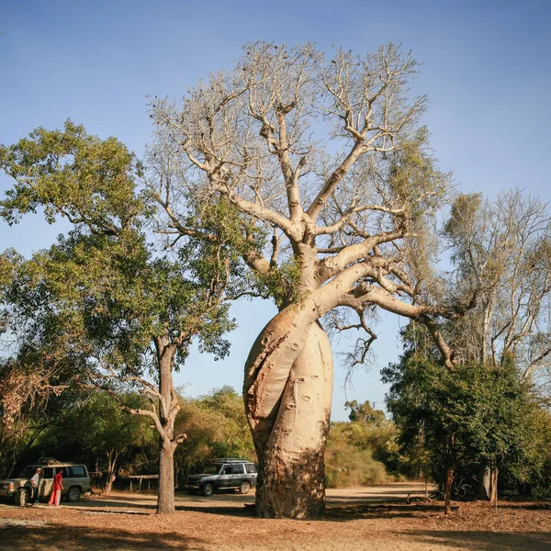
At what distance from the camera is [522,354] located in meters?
17.3

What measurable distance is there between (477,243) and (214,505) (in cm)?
1074

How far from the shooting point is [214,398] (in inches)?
1231

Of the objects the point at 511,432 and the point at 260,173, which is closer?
the point at 511,432

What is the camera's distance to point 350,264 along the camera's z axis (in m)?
15.2

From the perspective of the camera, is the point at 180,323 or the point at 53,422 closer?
the point at 180,323

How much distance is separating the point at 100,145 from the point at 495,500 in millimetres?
13389

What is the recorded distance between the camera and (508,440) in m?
12.2

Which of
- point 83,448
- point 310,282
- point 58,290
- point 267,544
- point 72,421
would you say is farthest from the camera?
point 83,448

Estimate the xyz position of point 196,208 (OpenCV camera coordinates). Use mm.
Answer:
(-1754, -1487, 13375)

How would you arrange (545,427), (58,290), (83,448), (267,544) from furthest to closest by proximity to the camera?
(83,448) → (545,427) → (58,290) → (267,544)

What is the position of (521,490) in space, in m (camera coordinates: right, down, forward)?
(8.38, 7.35, 20.42)

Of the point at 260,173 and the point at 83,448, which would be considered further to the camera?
the point at 83,448

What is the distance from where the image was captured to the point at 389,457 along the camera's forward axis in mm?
30531

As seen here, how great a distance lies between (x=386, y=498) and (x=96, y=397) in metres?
11.2

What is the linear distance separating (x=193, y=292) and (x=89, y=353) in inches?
105

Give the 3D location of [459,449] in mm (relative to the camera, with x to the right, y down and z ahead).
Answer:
(3803, 3595, 12367)

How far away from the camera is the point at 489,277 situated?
16.5 metres

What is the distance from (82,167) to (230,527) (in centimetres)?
812

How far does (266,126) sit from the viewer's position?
47.4ft

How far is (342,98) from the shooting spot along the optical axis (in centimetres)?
1474

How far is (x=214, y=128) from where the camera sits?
14000 mm

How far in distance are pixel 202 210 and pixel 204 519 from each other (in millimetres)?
6509
